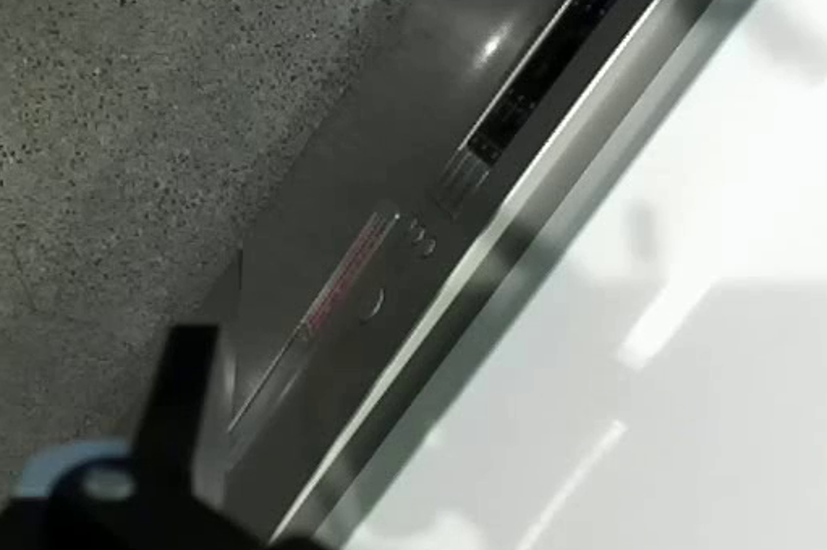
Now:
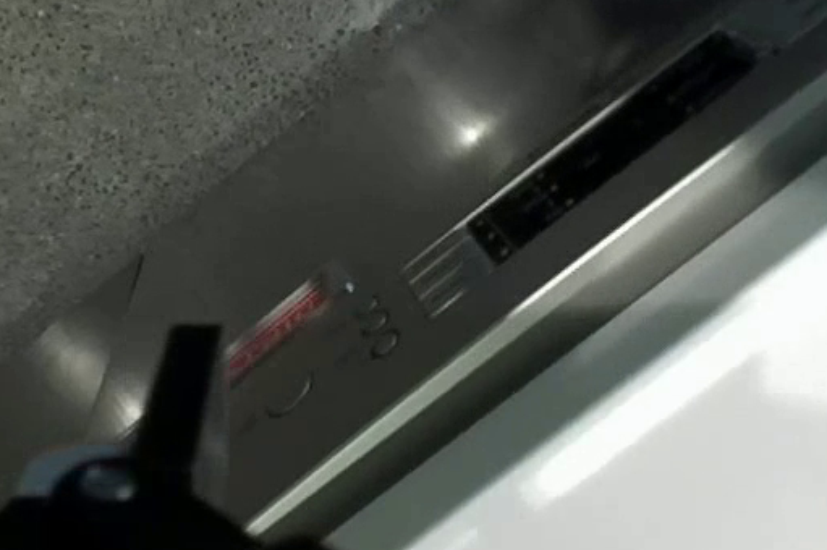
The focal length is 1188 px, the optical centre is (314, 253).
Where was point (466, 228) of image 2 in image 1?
[467, 147]
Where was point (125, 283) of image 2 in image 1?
[232, 276]
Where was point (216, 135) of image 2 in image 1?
[273, 130]
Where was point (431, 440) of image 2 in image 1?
[475, 305]
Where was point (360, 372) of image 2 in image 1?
[414, 274]
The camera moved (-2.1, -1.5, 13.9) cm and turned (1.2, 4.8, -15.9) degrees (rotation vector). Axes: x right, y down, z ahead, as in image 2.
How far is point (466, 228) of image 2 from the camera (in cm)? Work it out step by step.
Same point in image 1: (467, 147)
Lens distortion: small
Corrected for the turn = (467, 147) rotated by (-1.2, -4.8, 15.9) degrees = (387, 204)
Shift in x = 387 − 466 = -79 px
Pixels from centre = 387 − 314 = 73 px
Depth = (focal length × move right − pixels from centre × move ahead) / shift = (1188 × (-2.1) − 73 × 13.9) / (-79) = (-2494.8 − 1014.7) / (-79) = -3509.5 / (-79) = 44.4 cm
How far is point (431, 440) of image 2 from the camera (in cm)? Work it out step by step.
Same point in image 1: (475, 305)
Lens distortion: small
Corrected for the turn = (475, 305) rotated by (-1.2, -4.8, 15.9) degrees = (352, 357)
Shift in y = 357 − 440 = -83 px
Pixels from centre = 357 − 253 = 104 px
Depth = (focal length × move down − pixels from centre × move ahead) / shift = (1188 × (-1.5) − 104 × 13.9) / (-83) = (-1782 − 1445.6) / (-83) = -3227.6 / (-83) = 38.9 cm
